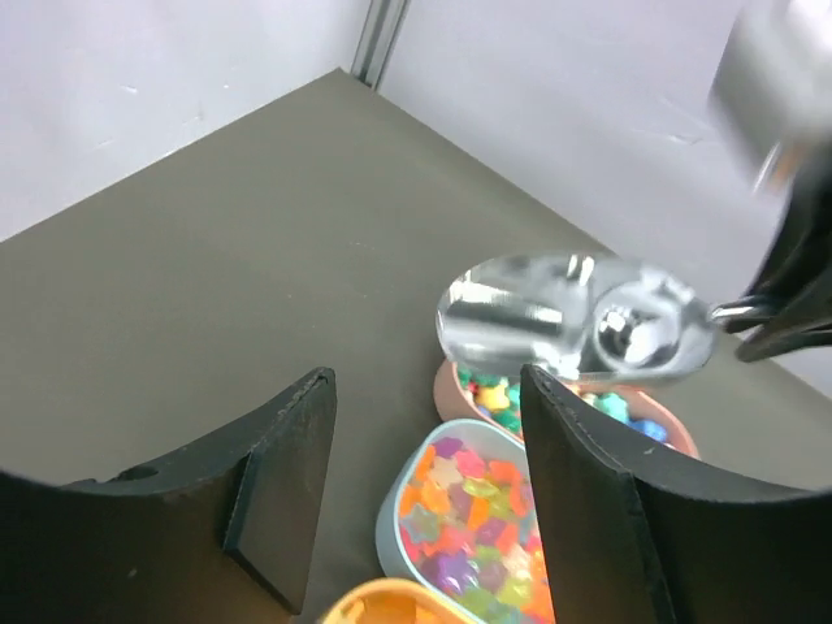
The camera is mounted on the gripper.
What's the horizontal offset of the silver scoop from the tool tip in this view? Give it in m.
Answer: It's 0.075 m right.
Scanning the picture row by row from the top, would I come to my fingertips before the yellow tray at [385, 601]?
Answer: Yes.
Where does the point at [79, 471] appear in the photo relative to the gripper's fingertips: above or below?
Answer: The point at [79, 471] appears below the gripper's fingertips in the photo.
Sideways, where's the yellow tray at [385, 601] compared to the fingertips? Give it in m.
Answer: 0.018 m left.
